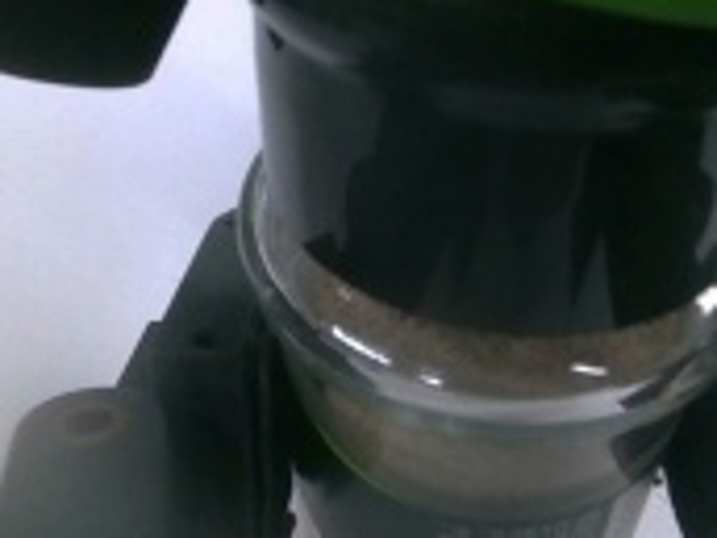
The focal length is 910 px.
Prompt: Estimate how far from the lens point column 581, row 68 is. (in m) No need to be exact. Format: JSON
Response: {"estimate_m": 0.04}

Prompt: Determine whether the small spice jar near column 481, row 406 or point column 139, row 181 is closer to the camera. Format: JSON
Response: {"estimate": "small spice jar near column 481, row 406"}

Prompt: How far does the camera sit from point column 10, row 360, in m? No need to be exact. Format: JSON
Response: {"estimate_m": 0.16}

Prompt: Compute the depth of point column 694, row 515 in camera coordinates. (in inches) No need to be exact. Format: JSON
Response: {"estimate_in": 3}

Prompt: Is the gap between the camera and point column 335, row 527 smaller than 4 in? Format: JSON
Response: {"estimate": true}

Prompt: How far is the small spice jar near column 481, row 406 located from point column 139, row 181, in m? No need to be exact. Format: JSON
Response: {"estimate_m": 0.15}

